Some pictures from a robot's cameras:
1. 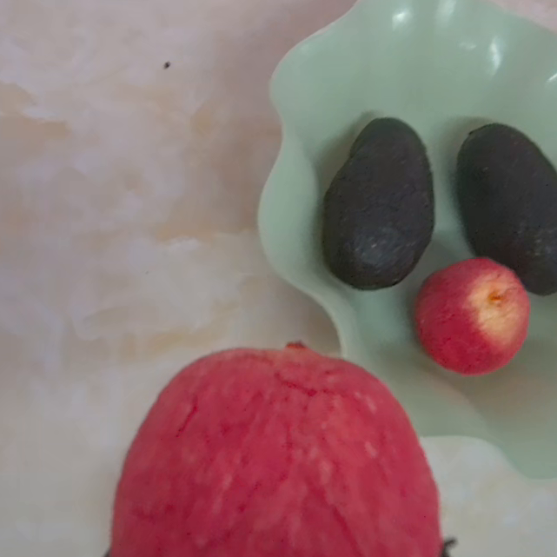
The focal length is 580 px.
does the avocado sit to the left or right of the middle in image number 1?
right
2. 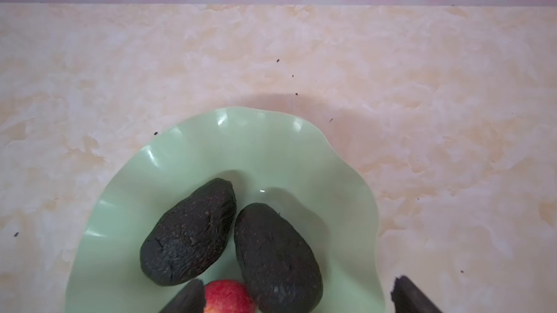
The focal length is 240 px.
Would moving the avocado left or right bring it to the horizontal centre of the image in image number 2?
right
